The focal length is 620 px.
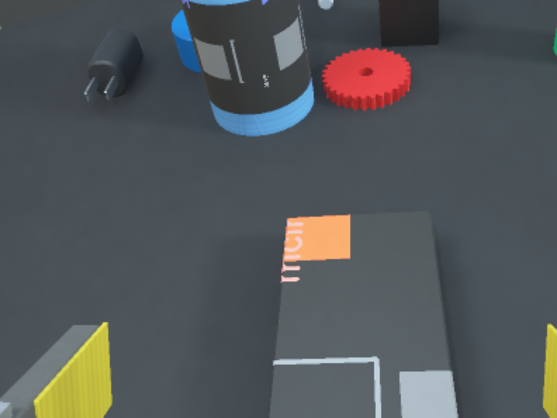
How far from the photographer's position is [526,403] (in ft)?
0.711

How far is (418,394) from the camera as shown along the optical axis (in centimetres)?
20.4

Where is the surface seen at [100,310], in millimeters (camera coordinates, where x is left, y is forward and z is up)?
(77, 278, -44)

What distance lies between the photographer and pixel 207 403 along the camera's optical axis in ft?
0.784

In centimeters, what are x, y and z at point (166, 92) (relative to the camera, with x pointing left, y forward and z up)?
(7.0, 39.1, 7.4)

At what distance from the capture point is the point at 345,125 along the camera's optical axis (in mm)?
339

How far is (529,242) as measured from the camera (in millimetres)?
263

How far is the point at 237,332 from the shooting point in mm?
258

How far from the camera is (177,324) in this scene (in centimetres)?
26.6

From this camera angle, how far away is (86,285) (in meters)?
0.290

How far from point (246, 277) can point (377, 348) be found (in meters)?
0.079
